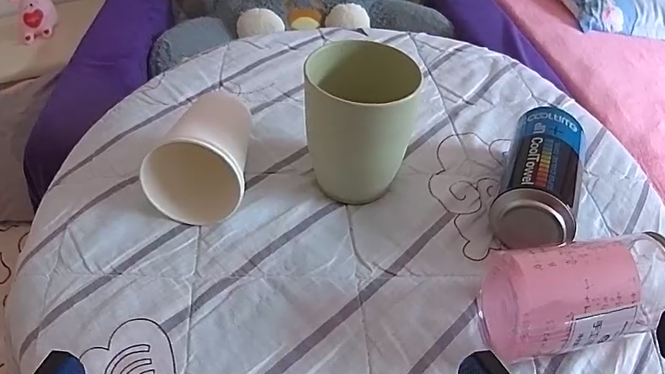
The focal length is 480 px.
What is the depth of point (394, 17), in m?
0.901
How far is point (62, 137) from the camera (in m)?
0.678
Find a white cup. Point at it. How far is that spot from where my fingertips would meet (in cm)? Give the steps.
Where the fingertips would meet: at (267, 346), depth ~ 13.1 cm
White cup: at (197, 169), depth ~ 33.1 cm
Forward = object depth - fingertip depth = 33.1 - 13.1 = 20.0 cm
Right of the fingertips ~ -5.0 cm
Down from the fingertips ~ -7.1 cm
Distance = sqrt(forward**2 + right**2 + down**2) = sqrt(20.0**2 + (-5.0)**2 + (-7.1)**2) = 21.8 cm
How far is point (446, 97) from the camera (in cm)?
43.7
